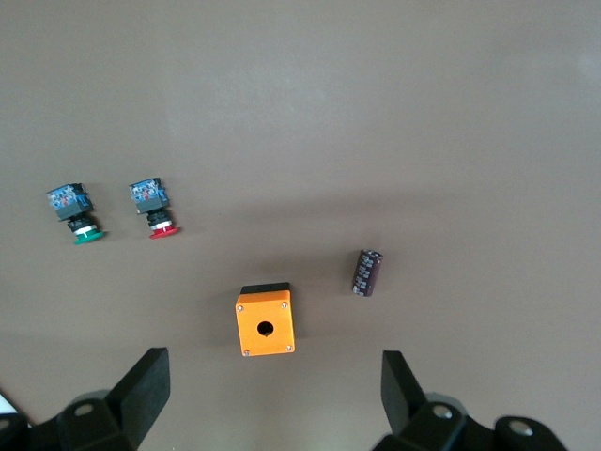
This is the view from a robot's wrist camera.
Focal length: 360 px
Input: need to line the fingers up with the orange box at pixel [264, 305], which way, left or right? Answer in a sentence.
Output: In this image, the orange box at pixel [264, 305] sits on the gripper's left.
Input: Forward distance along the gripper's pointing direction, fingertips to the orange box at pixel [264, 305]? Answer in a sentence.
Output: The remaining forward travel before the fingers are even with the orange box at pixel [264, 305] is 308 millimeters.
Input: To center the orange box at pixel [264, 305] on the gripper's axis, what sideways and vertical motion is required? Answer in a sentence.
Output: Aligning the claw with the orange box at pixel [264, 305] in the gripper's own frame takes 37 millimeters to the left and 80 millimeters down.
